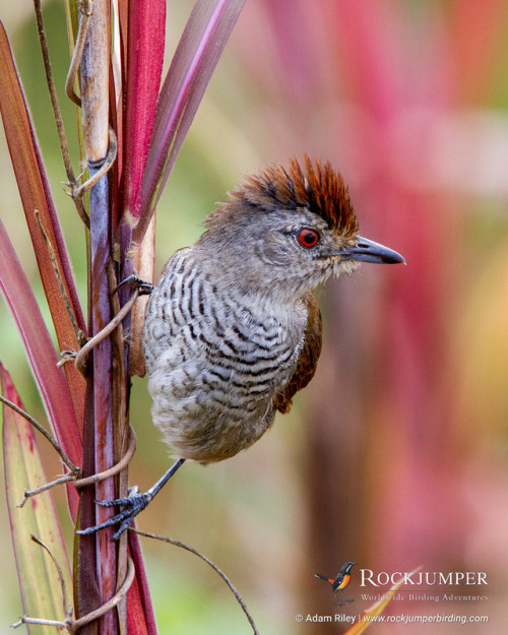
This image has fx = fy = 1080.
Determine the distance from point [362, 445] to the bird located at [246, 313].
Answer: 4.4 centimeters
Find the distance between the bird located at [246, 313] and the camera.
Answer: 25.6 centimeters
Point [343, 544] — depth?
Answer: 26.9 centimeters
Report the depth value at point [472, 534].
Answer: 28.0 centimeters
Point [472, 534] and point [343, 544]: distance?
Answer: 3.6 centimeters
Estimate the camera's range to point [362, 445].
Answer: 26.5 centimeters
